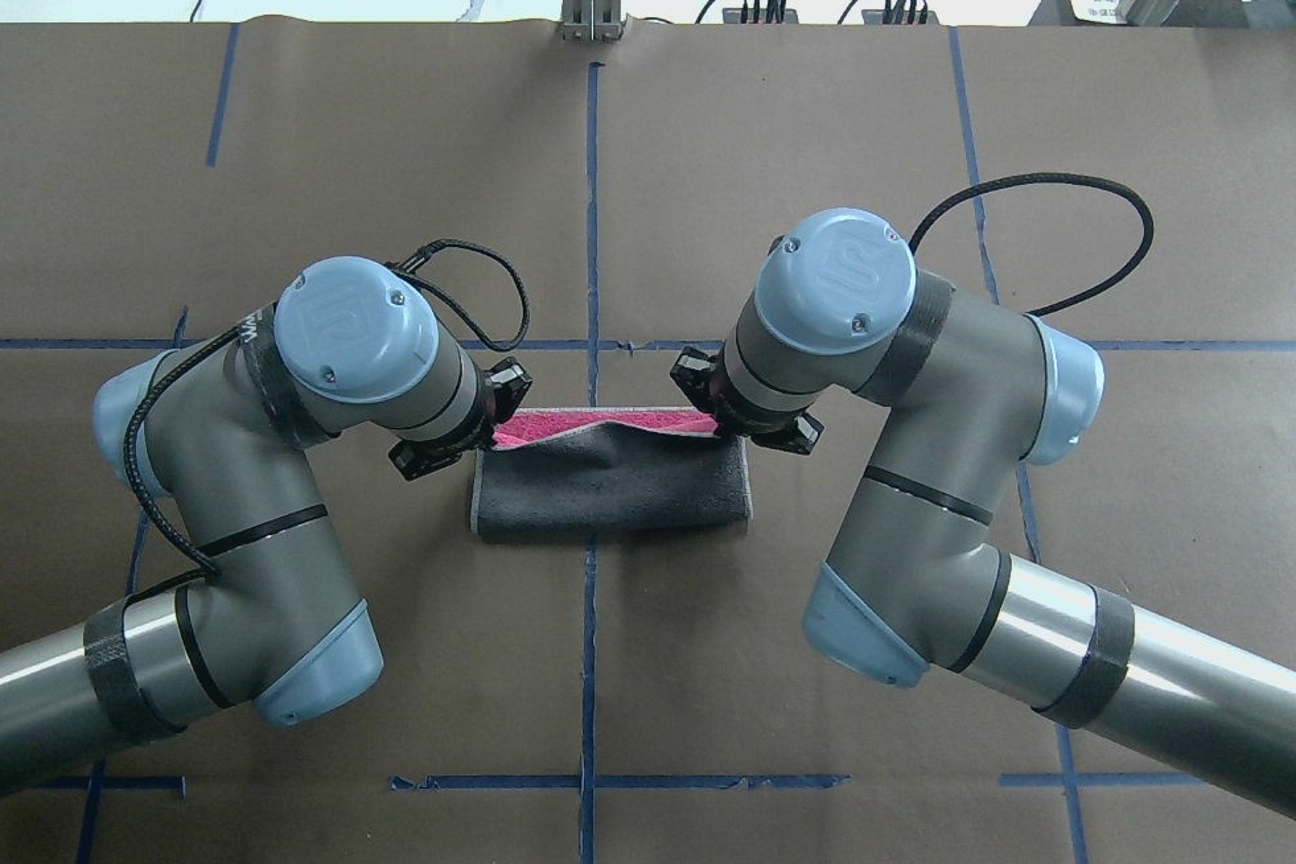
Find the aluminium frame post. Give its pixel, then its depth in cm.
(591, 9), 99.2 cm
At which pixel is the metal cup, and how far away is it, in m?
(1144, 3), 1.078 m
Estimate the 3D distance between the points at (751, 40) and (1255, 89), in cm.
55.8
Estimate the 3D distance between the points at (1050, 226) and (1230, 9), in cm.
44.9
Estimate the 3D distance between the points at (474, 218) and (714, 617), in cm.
46.9
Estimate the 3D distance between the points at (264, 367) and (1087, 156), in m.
0.884
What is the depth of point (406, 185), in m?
0.963
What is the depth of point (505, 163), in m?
0.972
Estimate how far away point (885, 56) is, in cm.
102.5
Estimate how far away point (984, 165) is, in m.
0.976
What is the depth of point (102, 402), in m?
0.507
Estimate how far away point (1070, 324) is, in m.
0.905
